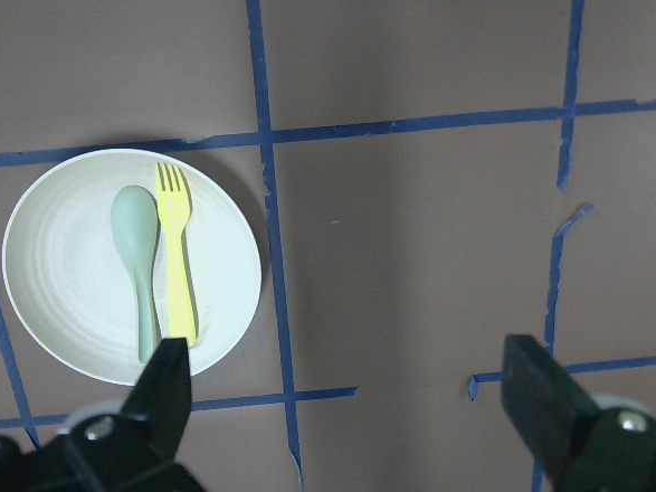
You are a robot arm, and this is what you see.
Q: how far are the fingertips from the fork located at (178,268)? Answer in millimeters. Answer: about 288 mm
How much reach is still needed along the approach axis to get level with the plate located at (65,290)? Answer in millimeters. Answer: about 265 mm
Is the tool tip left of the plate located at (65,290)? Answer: no
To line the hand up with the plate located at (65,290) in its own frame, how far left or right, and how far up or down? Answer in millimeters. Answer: left: 221 mm, then down: 76 mm
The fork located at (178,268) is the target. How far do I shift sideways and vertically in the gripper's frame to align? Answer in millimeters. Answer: left: 122 mm, then down: 53 mm
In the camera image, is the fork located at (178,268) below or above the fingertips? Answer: above
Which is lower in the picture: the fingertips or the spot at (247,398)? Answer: the spot at (247,398)
